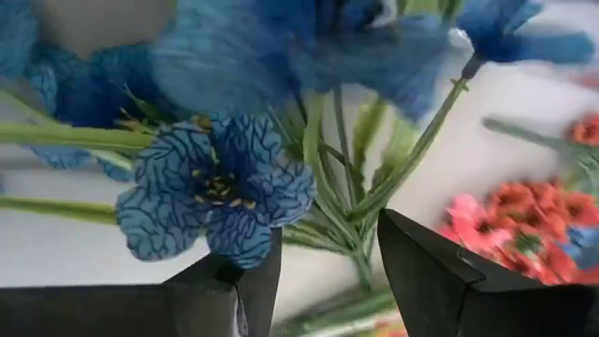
wrist frame vert delta from the gripper axis to the blue spray @ column 220, row 191: Up 28 millimetres.
left or right from the jaws to the blue spray @ column 220, row 191: Left.
